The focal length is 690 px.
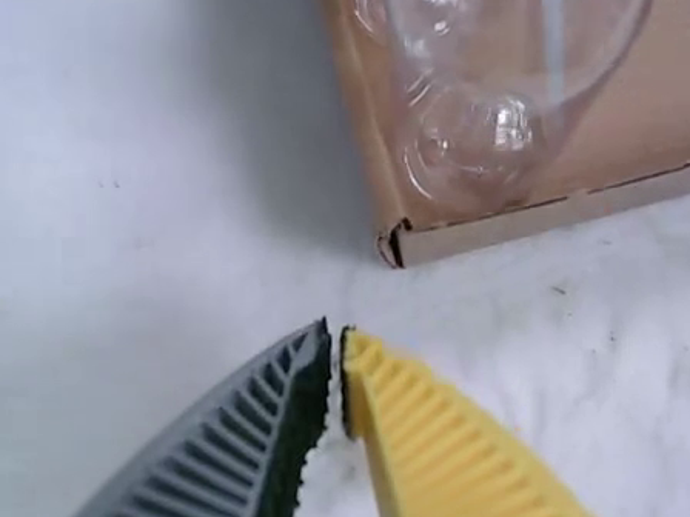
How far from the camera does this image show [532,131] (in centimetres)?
18.3

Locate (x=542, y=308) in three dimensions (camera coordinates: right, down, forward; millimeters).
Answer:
(52, 13, 179)

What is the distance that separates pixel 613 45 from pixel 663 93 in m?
0.019

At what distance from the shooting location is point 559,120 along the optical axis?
184mm

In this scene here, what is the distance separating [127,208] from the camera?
19.2 cm

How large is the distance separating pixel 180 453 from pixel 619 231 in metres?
0.131

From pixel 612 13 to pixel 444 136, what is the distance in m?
0.056

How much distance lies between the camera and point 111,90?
7.86 inches

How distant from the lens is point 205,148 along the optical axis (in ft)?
0.638

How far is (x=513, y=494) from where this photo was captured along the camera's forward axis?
9.2cm

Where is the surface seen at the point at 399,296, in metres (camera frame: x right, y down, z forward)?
(0.014, 0.010, 0.183)

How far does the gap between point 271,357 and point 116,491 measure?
3.6 centimetres

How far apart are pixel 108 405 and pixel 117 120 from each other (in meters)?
0.077

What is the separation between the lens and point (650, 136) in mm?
184

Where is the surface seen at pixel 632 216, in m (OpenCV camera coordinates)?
(0.077, -0.011, 0.182)

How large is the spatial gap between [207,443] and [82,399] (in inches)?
3.80

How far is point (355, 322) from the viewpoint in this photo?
182 mm

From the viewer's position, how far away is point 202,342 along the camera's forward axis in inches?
7.25
